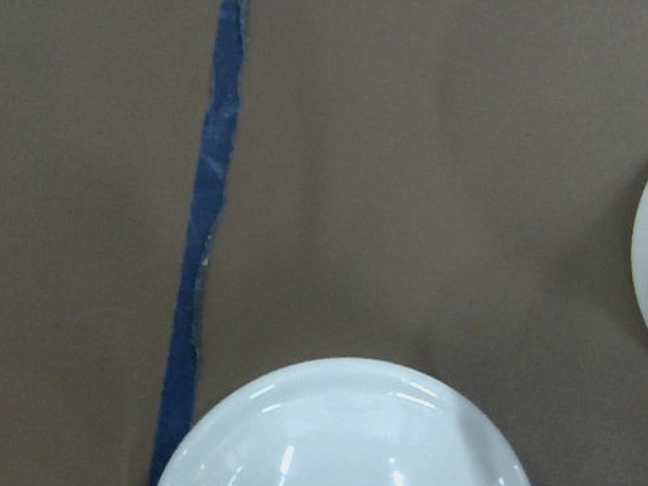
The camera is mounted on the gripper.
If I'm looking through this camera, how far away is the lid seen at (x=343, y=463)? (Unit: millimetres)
I'd say 164 mm.
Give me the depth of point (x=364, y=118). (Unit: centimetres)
Depth: 17.7 cm.
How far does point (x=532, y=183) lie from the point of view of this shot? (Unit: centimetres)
That's 18.0 cm.
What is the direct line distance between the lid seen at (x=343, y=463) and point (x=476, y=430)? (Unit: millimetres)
Roughly 37 mm.
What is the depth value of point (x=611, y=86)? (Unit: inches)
It's about 7.1 in away.
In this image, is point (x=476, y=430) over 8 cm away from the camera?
yes
